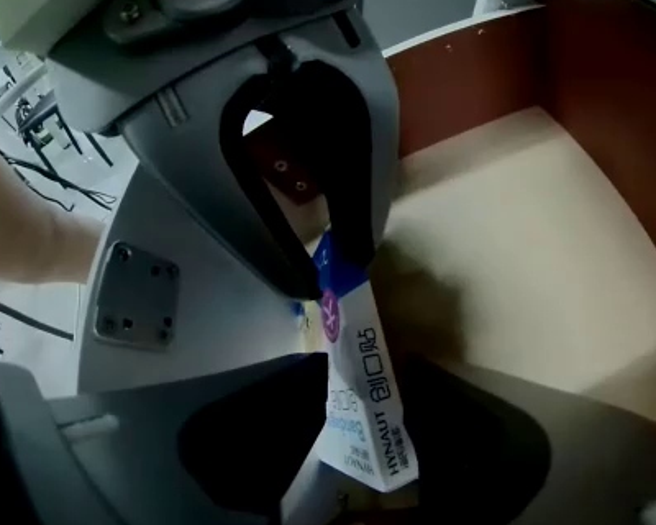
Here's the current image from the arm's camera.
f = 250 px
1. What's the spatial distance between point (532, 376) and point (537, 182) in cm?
14.5cm
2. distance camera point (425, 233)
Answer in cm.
18.7cm
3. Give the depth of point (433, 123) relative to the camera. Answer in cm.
18.9cm
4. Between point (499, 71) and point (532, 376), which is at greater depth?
point (499, 71)
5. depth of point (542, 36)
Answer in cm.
10.4cm
